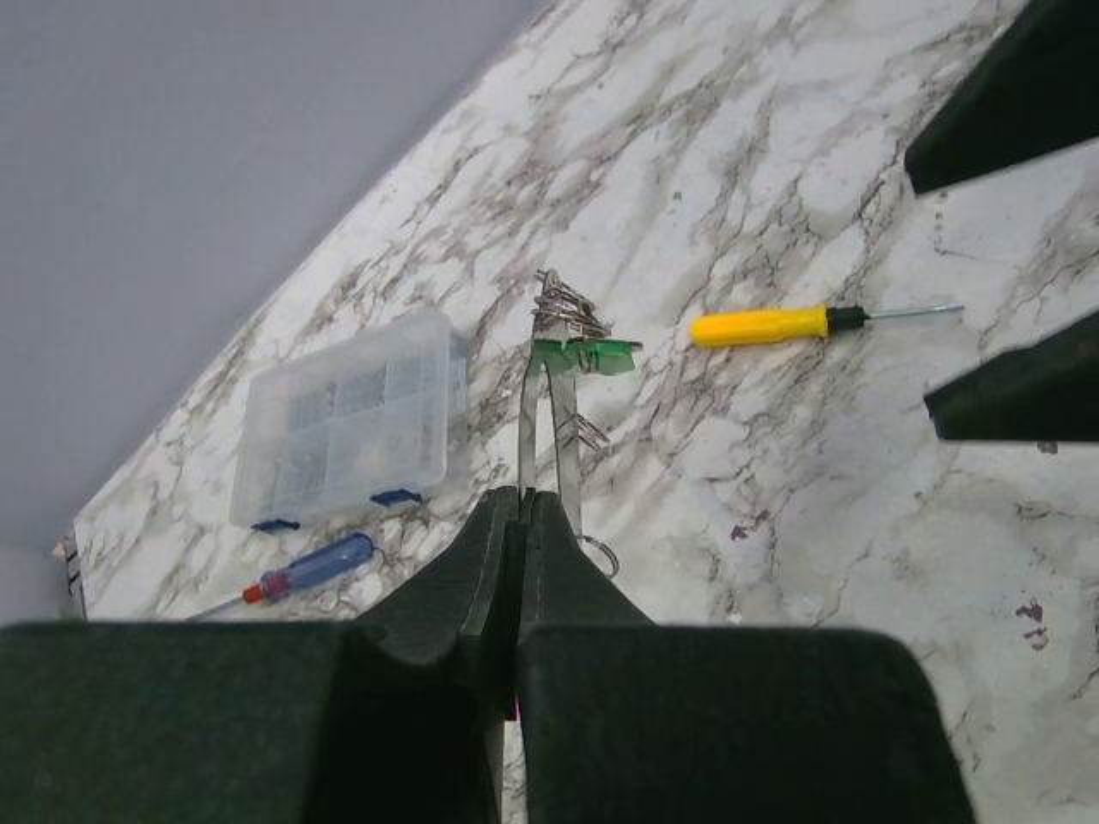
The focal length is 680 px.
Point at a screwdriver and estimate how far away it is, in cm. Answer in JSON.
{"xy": [765, 325], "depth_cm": 39.2}
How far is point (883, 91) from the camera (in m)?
0.426
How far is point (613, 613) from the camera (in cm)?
7.9
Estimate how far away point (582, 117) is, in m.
0.554
